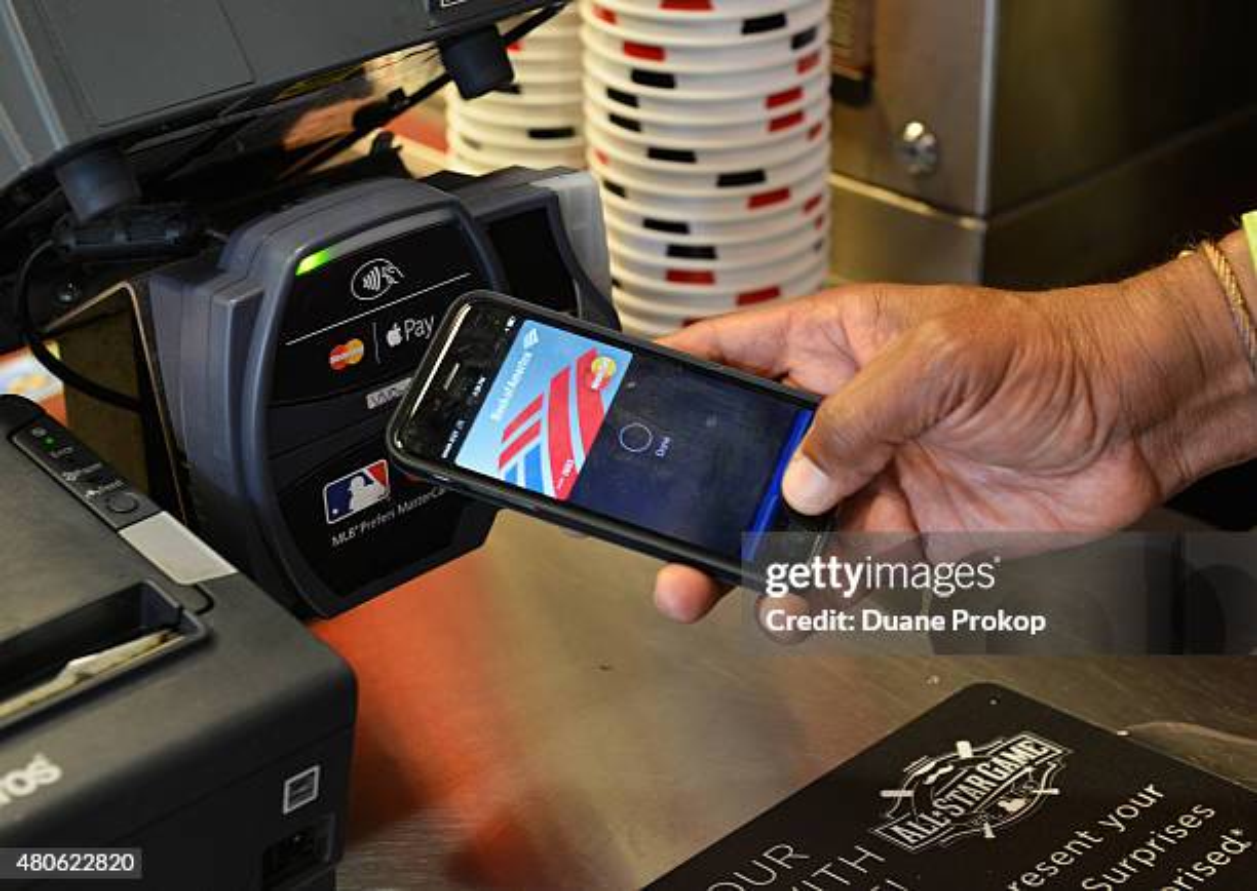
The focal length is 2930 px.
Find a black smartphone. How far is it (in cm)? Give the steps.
Location: (606, 436)
Edges: (417, 374), (828, 522)
Apparent size = √((828 - 417)² + (522 - 374)²) = 437 px
True size ≈ 13.3 cm
Depth = focal length · true size / apparent size = 2930 · 13.3 / 437 = 89.2 cm
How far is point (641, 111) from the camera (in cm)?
116.3
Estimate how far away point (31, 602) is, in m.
0.797
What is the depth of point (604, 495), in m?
0.883
